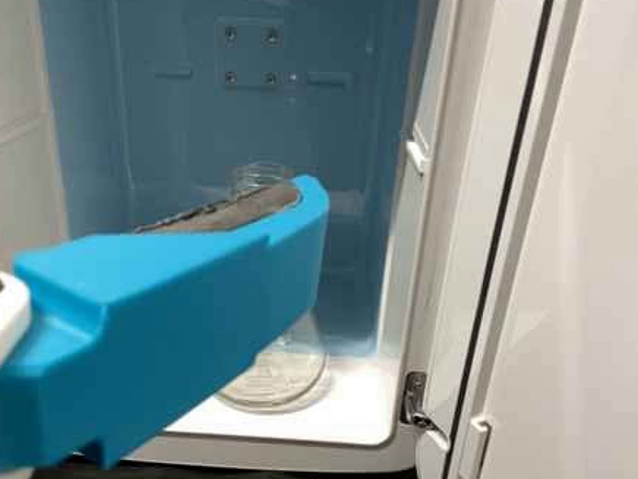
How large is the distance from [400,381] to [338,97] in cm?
21.8

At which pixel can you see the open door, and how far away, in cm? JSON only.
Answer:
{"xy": [635, 298], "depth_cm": 21.5}

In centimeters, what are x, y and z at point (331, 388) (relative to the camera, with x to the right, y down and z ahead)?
(0.8, 9.5, 39.9)

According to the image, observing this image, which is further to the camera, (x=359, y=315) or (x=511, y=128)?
(x=359, y=315)

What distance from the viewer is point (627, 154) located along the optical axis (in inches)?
8.43

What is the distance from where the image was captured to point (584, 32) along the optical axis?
226 mm

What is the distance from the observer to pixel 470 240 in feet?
0.927

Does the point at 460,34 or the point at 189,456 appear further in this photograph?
the point at 189,456

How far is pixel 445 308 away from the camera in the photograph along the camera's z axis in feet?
1.000

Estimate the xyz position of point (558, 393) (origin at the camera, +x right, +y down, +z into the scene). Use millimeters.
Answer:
(91, 59, 249)

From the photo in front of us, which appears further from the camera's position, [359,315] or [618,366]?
[359,315]

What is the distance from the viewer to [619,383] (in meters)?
0.223

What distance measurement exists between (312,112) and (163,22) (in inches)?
4.65

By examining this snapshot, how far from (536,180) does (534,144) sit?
0.014 meters

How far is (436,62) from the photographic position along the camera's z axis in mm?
297

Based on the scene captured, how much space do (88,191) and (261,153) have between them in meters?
0.130

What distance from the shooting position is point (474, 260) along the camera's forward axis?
0.280 m

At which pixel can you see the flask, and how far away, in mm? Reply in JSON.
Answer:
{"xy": [284, 372], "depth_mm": 412}

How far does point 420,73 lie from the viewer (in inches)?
12.94
